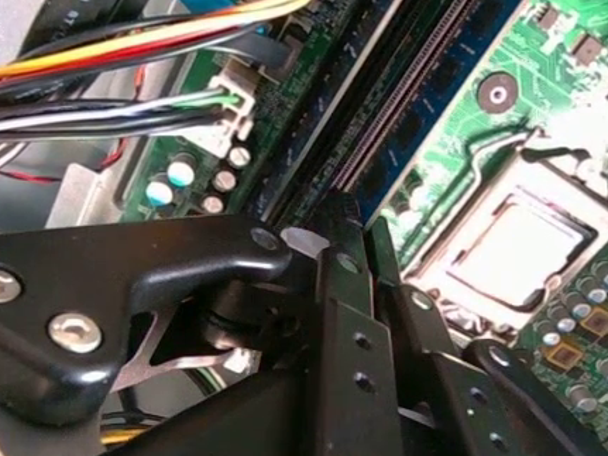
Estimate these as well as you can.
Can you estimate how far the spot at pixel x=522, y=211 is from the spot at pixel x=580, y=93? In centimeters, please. 3.8cm
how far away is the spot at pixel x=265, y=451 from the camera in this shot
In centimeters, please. 7.4cm
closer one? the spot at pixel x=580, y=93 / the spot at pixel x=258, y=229 the spot at pixel x=258, y=229
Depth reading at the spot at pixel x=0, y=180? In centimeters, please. 19.2cm
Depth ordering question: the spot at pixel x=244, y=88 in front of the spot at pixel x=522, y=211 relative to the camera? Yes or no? yes
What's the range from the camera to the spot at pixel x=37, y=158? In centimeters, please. 18.9cm
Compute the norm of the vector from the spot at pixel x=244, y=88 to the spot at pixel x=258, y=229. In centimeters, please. 4.3cm
